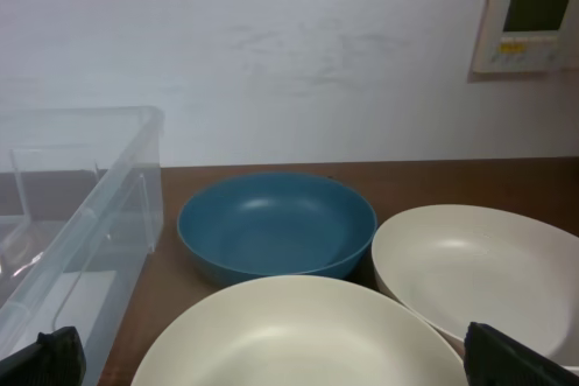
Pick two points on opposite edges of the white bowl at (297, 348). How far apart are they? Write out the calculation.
Actual span ≈ 18.7 cm
Edges: (152, 347), (450, 347)
Span in pixels = 450 − 152 = 298 px
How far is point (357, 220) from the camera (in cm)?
40.2
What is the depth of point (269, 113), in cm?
58.0
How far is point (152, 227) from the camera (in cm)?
40.0
